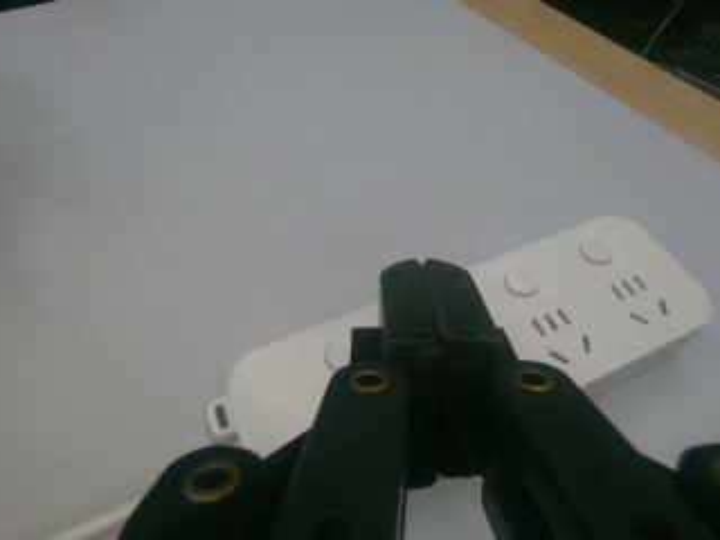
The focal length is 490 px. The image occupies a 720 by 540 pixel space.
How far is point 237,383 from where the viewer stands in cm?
18.7

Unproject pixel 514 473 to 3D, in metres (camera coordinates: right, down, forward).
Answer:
(0.021, 0.027, 0.065)

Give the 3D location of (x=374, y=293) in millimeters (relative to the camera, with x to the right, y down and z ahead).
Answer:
(8, 12, 250)

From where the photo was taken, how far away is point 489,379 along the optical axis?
2.86 inches

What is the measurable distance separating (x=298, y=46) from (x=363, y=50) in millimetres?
52

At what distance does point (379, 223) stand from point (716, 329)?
18.0 cm

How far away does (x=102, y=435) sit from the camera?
20.6 cm

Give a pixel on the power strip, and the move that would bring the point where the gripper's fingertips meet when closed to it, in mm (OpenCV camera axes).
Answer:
(523,327), offset (57, 17, 90)

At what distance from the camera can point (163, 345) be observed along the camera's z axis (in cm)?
23.2

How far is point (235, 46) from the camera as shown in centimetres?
39.1

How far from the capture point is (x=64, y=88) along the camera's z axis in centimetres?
35.4

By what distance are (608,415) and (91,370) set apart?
233 mm

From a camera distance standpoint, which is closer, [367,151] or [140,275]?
[140,275]

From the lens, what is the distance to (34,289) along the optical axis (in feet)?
0.820

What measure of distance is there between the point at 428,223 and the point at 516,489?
22.3 centimetres

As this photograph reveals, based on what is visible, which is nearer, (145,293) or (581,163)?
(145,293)

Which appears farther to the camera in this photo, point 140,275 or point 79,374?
point 140,275

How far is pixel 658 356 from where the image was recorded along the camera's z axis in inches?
8.22
